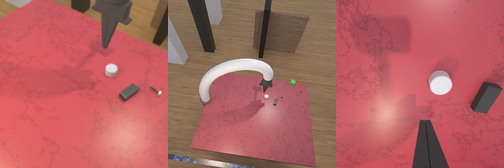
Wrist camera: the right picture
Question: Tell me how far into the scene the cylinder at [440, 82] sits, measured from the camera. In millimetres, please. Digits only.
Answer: 198

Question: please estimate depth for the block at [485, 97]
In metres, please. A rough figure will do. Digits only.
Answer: 0.22

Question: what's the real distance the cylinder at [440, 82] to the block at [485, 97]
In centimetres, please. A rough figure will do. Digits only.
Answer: 8

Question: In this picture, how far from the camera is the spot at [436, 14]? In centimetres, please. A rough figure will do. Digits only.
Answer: 17

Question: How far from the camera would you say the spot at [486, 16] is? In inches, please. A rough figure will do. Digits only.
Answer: 7

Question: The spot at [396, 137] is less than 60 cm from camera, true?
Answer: Yes.

